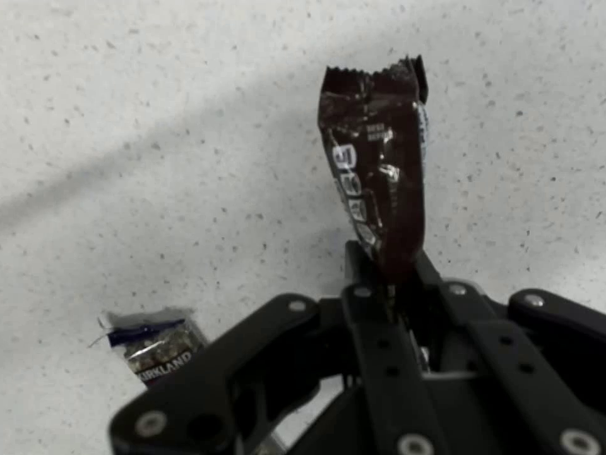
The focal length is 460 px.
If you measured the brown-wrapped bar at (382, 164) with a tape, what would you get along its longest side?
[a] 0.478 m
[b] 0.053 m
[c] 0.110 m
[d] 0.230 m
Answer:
[b] 0.053 m
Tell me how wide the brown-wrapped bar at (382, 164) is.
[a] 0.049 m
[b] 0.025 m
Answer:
[b] 0.025 m
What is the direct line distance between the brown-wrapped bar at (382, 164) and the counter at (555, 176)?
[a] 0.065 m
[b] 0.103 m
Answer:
[b] 0.103 m
